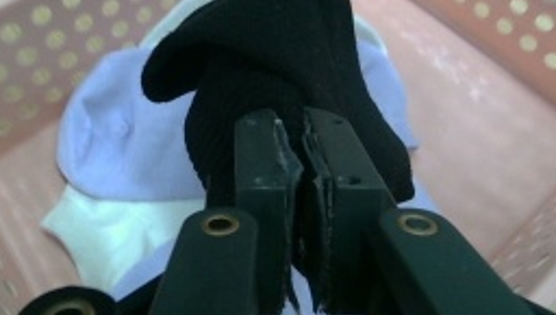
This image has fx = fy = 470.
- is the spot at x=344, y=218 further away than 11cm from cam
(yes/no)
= No
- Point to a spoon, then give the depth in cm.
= Not found
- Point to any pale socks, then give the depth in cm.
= x=114, y=144, 23.5cm
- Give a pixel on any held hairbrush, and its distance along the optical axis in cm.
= Not in the image
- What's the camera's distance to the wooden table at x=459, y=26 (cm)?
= Not found
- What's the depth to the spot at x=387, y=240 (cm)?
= 7.0
